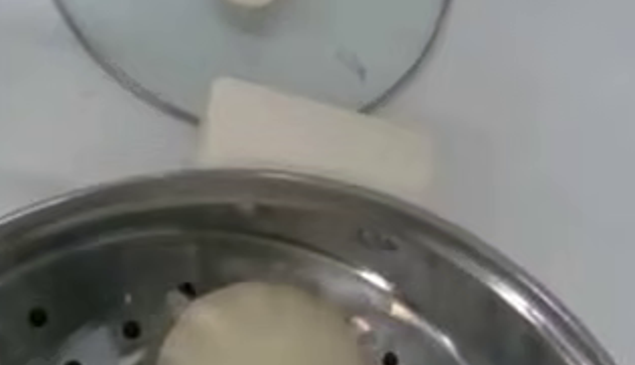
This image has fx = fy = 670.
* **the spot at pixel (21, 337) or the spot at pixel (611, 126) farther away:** the spot at pixel (611, 126)
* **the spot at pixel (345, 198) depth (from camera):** 25 cm
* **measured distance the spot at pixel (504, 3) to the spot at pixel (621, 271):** 20 cm
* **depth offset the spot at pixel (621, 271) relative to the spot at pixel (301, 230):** 23 cm
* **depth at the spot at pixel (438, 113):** 46 cm
